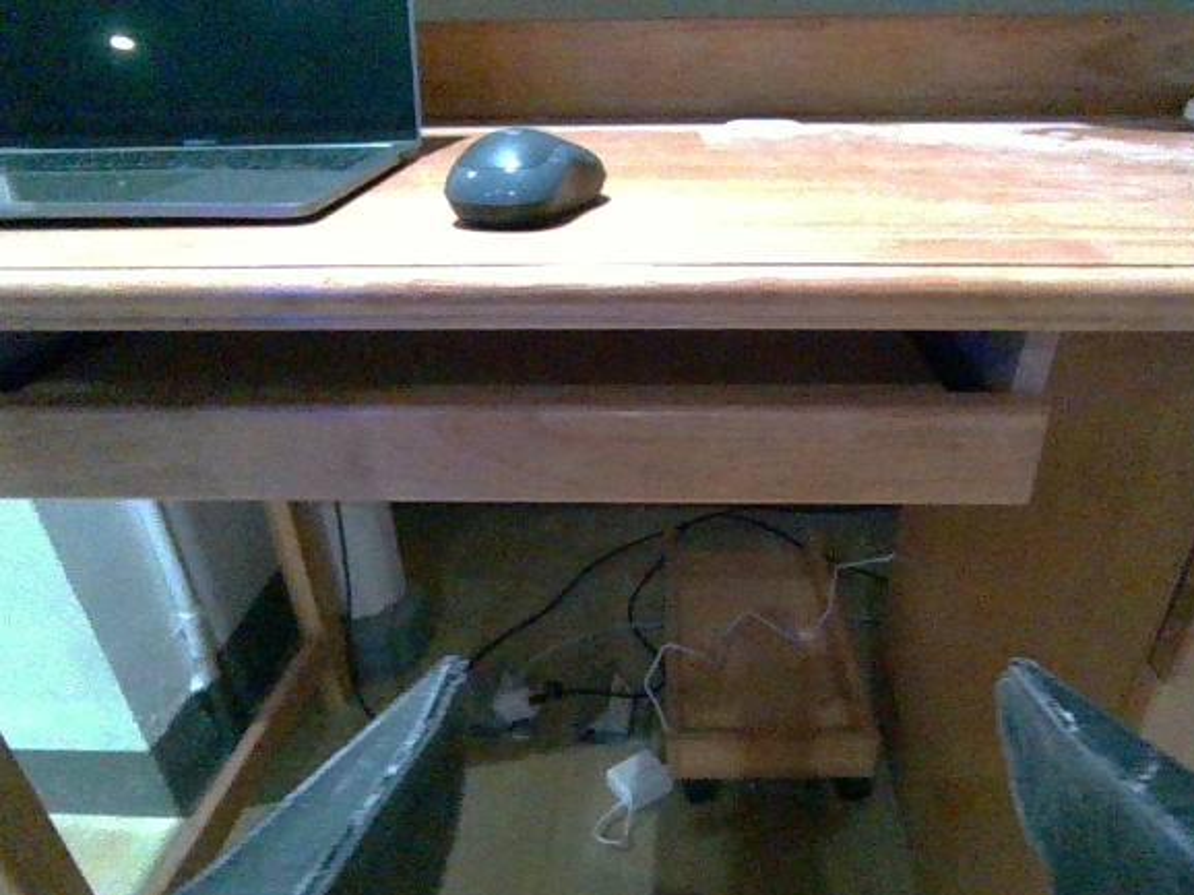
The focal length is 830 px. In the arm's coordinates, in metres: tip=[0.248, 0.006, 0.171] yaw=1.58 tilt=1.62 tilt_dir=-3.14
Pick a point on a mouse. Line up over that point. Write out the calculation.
Mouse: at (521, 176)
Where the gripper would land: (725, 831)
Offset right in the picture: about -0.070 m
Offset up in the picture: about 0.315 m
Picture right, in the arm's axes = (cos(yaw), sin(yaw)) = (cos(1.58), sin(1.58)) = (-0.009, 1.000)
Picture up, in the arm's axes = (-sin(yaw), cos(yaw)) = (-1.000, -0.009)
Move = offset right * picture right + offset up * picture up = -0.070 * (-0.009, 1.000) + 0.315 * (-1.000, -0.009) = (-0.314, -0.073) m
New position = tip + move = (0.248, 0.006) + (-0.314, -0.073) = (-0.066, -0.067) m
Length of the move = sqrt((-0.314)^2 + (-0.073)^2) = 0.322 m
Lined up to begin with (within 0.02 m)? 0.322 >= 0.02, so no
